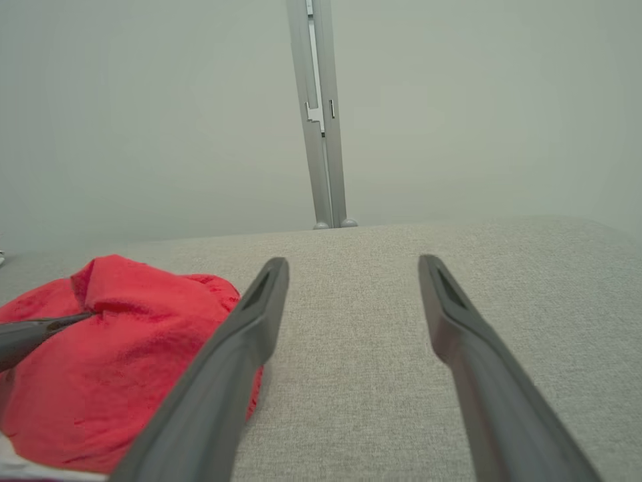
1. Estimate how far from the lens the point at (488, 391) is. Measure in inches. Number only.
2.5
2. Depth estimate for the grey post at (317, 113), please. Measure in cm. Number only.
66.5
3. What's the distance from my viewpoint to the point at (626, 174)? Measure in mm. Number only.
683
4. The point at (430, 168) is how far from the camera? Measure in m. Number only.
0.704
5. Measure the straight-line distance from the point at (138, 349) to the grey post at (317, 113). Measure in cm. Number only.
58.1
